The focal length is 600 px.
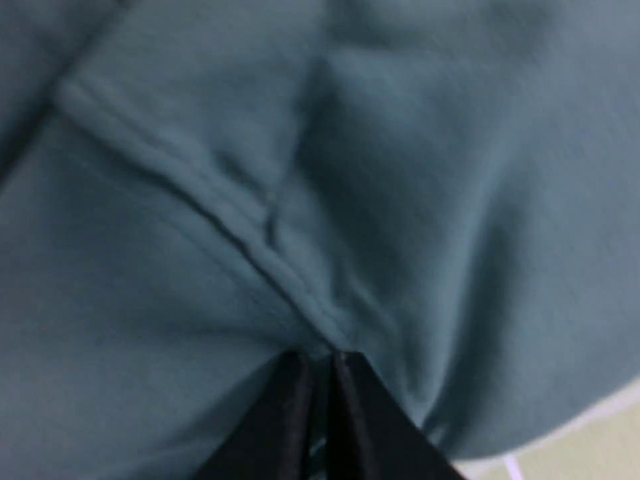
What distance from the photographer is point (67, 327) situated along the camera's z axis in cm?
10.3

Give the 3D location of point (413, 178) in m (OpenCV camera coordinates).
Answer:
(0.016, -0.010, 0.103)

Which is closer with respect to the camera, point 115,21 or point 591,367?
point 115,21

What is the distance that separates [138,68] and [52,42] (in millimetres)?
12

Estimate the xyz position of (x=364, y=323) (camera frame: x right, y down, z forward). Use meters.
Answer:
(0.008, 0.015, 0.111)

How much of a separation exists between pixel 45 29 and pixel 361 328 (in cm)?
7.1

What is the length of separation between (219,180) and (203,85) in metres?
0.015

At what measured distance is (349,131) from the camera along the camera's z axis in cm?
10.0

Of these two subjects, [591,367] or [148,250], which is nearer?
[148,250]

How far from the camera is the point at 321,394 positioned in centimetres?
11.2

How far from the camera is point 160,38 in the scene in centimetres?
9.1

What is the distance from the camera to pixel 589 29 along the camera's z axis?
10.1 cm

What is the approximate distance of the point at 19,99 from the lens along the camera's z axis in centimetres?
9.0

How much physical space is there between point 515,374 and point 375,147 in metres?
0.054

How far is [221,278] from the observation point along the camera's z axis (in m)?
0.103

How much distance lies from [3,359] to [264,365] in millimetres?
45

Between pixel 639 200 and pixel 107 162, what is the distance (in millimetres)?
96

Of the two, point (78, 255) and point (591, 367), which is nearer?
point (78, 255)

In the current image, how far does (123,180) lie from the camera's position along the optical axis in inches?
3.79

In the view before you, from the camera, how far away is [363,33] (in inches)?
3.79

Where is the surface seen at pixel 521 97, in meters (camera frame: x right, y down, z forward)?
(0.034, -0.024, 0.102)
